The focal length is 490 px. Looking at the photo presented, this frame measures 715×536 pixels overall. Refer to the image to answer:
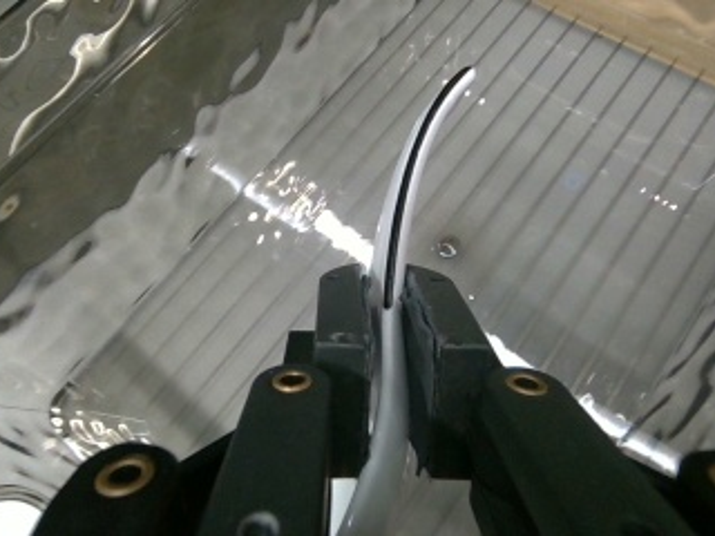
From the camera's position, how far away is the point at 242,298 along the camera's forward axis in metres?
0.166

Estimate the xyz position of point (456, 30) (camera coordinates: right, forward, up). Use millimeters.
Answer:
(41, 202, 98)

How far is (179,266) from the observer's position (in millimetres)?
172

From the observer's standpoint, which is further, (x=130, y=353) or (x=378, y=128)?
(x=378, y=128)

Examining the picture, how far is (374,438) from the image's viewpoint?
82 millimetres

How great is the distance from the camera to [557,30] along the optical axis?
19.9cm

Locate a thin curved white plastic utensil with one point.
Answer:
[407,177]

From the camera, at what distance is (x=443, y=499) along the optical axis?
5.45 inches

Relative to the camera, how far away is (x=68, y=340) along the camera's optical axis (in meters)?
0.148

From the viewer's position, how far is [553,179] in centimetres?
17.5

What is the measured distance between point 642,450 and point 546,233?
0.071 metres

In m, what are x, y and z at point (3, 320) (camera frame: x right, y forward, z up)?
(-0.092, 0.121, -0.014)

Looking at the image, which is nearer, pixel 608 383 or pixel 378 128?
pixel 608 383

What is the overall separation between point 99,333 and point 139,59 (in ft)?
0.313

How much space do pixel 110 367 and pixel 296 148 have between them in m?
0.103

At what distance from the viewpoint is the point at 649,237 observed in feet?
0.545

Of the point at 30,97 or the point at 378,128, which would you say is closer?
the point at 30,97
